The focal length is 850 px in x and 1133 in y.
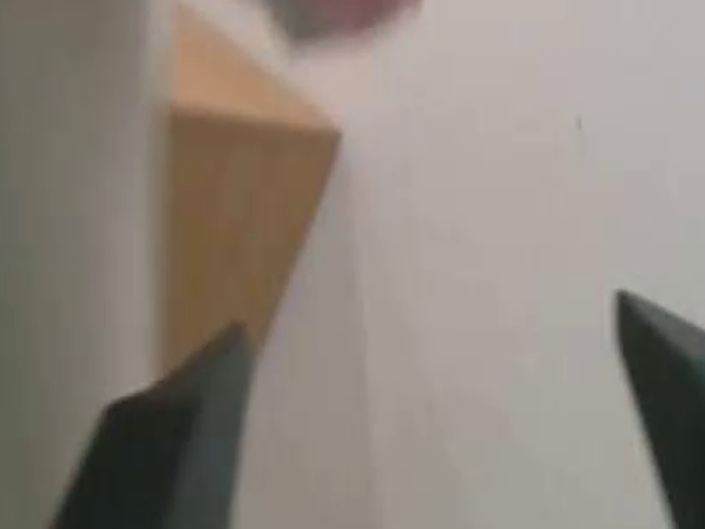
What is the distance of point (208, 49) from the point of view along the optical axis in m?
0.661

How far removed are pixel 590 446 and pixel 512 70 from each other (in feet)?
0.806

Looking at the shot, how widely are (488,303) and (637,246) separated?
128 millimetres

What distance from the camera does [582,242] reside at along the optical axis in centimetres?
70.1

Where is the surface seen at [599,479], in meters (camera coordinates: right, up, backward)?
(0.209, -0.137, -0.707)

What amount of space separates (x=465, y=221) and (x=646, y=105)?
0.163m

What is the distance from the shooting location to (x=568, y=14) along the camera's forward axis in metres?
0.694

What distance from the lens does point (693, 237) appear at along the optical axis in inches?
26.75

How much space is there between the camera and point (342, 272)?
29.63 inches

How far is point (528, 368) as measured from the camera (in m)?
0.717

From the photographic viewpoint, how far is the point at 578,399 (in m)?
0.708

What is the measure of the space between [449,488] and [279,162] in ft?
0.905

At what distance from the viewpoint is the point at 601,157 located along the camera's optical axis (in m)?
0.693

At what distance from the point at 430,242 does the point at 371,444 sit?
0.478 feet

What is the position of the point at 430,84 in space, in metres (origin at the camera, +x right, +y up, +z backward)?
(0.067, 0.114, -0.724)

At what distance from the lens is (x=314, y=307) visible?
0.761m

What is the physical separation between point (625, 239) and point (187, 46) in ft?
1.201

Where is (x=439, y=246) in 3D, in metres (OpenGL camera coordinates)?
(0.075, 0.011, -0.730)
